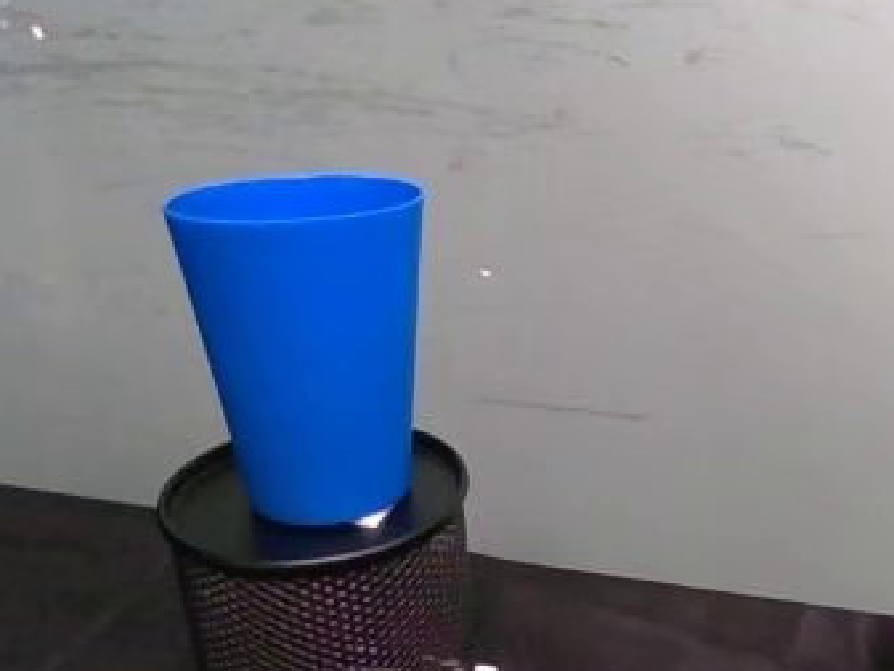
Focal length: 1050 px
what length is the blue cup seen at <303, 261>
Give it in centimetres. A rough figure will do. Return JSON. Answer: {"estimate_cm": 9}
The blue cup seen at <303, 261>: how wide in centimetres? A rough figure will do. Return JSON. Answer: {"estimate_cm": 5}
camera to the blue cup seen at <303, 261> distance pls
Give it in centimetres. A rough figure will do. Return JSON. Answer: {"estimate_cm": 23}
